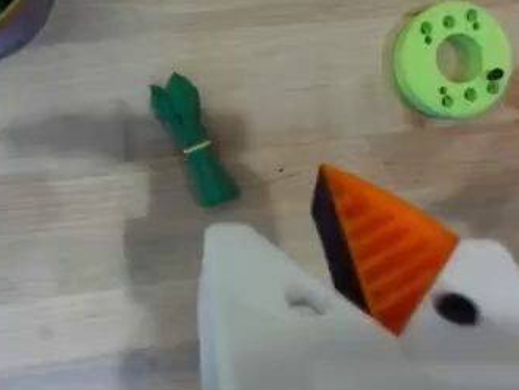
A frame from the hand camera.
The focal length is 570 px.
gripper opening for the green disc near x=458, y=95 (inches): 4
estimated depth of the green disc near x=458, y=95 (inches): 17
